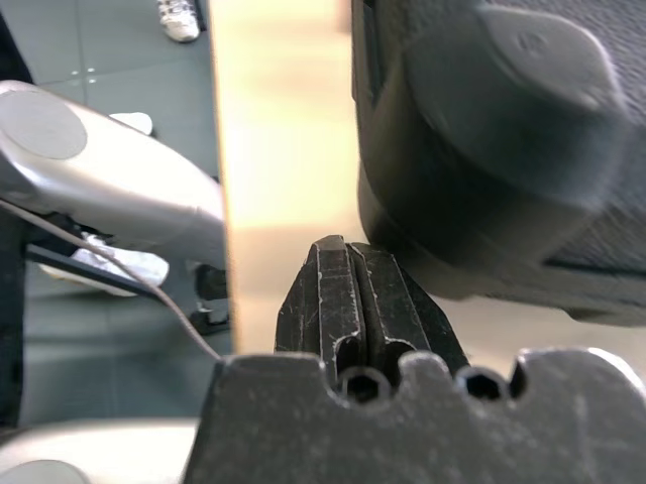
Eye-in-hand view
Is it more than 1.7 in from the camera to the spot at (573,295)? yes
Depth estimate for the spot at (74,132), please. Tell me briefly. The depth at the spot at (74,132) is 11.3 in.
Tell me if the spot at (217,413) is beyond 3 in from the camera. no
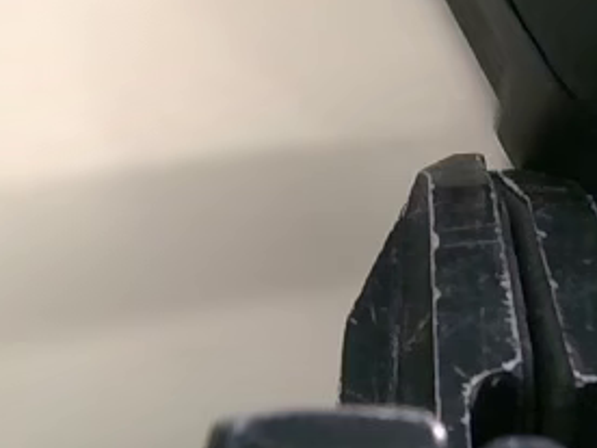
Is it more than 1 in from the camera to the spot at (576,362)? yes
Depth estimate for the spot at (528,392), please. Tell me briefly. The depth at the spot at (528,392) is 2.5 in.
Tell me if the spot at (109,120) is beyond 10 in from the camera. no
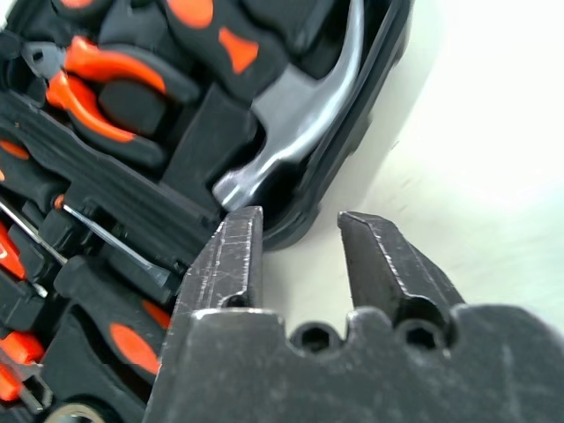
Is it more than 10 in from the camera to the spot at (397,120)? no
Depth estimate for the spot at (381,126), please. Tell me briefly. The depth at the spot at (381,126) is 5.6 in.
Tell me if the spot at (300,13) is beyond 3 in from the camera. yes
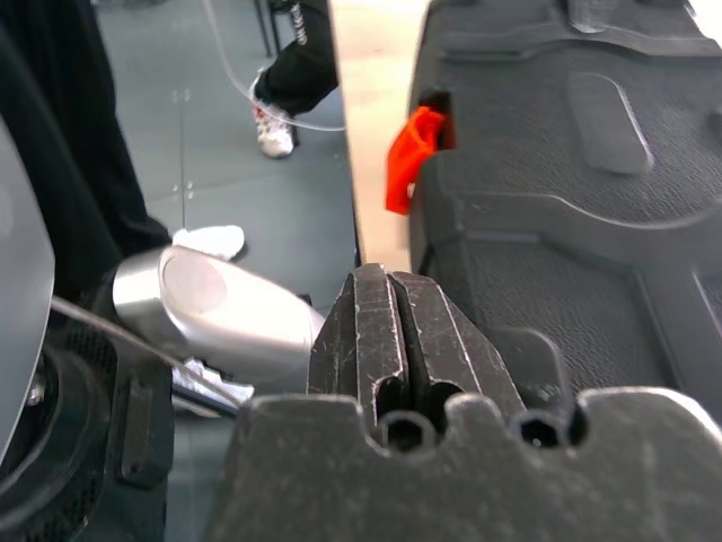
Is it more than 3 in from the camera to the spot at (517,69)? yes
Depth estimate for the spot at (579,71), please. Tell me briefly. The depth at the spot at (579,71) is 6.8 in.
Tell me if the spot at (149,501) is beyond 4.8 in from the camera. yes
